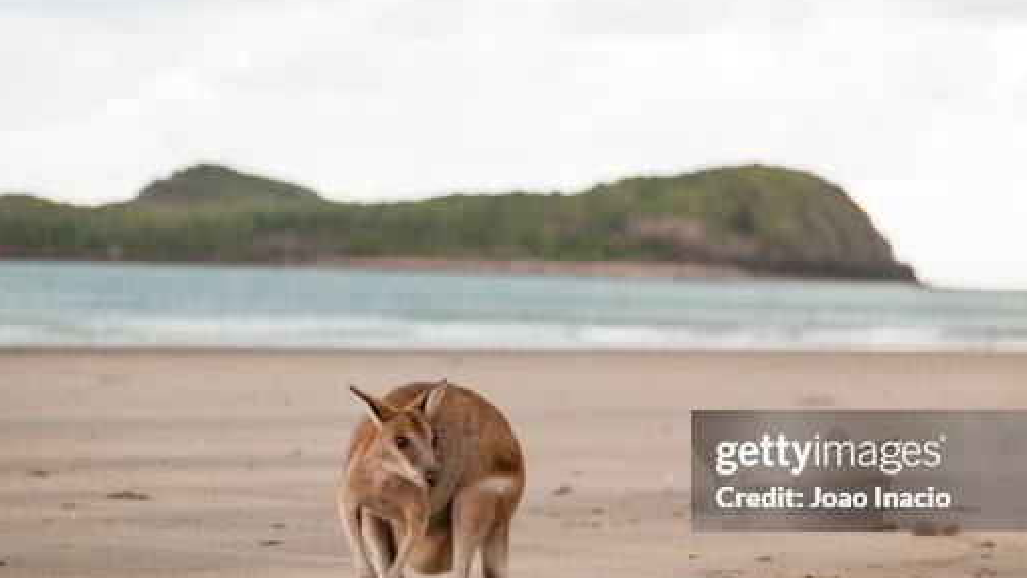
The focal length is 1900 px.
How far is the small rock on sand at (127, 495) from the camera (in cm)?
1063.7
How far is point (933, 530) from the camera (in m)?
9.672
